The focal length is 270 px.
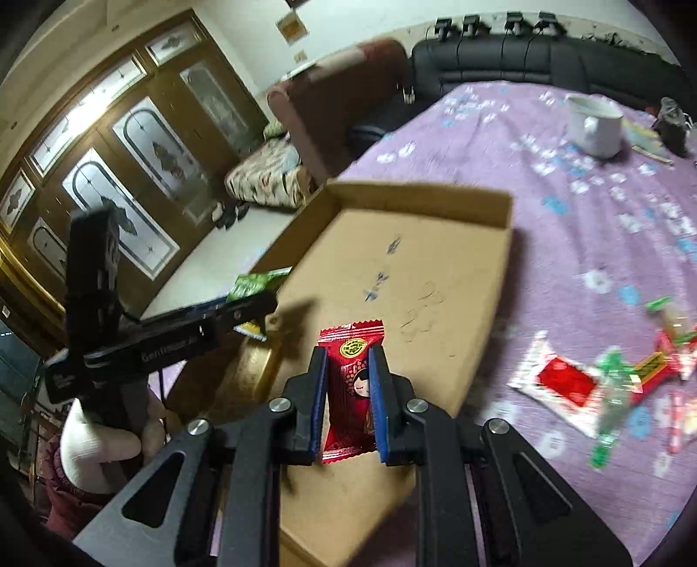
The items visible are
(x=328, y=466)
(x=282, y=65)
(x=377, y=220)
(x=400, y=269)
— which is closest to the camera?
(x=328, y=466)

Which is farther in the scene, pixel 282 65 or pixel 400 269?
pixel 282 65

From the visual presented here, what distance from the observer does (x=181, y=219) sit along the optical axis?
2.43 meters

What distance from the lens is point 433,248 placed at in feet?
0.70

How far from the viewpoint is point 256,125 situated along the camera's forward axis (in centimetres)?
261.0

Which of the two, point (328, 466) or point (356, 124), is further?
point (356, 124)

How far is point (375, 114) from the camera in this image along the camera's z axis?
118.3 cm

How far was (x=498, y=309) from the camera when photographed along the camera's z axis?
0.531 ft

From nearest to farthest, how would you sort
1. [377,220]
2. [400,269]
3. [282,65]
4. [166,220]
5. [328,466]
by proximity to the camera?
[328,466]
[400,269]
[377,220]
[282,65]
[166,220]

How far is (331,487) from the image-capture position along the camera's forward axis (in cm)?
13.1

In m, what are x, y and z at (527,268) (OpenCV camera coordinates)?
(0.136, -0.015, 0.167)

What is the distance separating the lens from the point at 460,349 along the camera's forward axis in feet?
0.51

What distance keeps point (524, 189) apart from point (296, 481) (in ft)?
1.02

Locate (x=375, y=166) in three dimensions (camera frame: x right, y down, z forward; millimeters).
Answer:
(40, -162, 333)

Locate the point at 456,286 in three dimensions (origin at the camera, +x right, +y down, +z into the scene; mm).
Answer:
(80, -1, 184)

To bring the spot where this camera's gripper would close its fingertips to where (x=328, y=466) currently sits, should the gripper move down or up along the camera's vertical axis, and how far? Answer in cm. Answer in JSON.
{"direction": "down", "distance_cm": 7.5}

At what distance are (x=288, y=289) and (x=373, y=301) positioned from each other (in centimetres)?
9.2

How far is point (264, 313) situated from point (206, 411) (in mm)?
122

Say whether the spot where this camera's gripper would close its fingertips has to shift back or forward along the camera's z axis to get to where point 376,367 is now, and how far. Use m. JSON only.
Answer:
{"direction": "back", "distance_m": 0.029}

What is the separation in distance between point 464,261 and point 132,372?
0.23 metres

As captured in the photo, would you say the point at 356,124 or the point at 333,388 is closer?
the point at 333,388

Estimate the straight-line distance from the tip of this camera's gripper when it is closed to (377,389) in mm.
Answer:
43

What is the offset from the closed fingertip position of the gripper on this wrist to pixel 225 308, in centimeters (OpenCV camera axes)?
(-7.7, -2.4, 2.8)

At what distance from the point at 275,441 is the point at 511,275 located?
7.23 inches

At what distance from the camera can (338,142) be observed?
121.2 cm

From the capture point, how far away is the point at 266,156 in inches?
80.27

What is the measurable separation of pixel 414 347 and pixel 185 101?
10.380 feet
